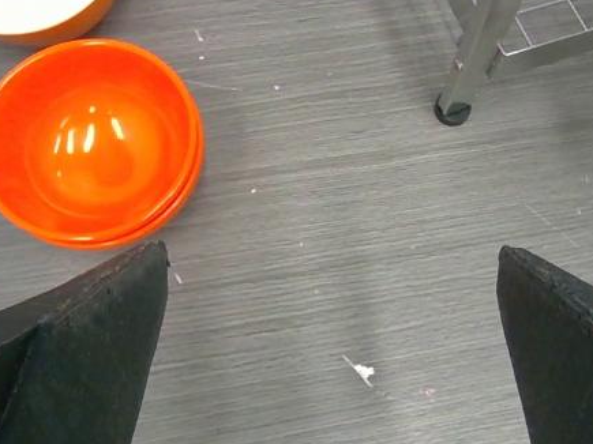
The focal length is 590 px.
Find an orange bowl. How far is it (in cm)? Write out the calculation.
Pixel: (89, 136)
Endpoints: (24, 61), (149, 222)
Apparent size = sqrt((149 - 24)**2 + (222 - 61)**2) = 204 px
Physical size ~ 11.0 cm
Depth = focal length * physical size / apparent size = 590 * 11.0 / 204 = 31.8 cm
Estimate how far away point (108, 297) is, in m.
0.11
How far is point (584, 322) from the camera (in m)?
0.10
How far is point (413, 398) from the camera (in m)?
0.33
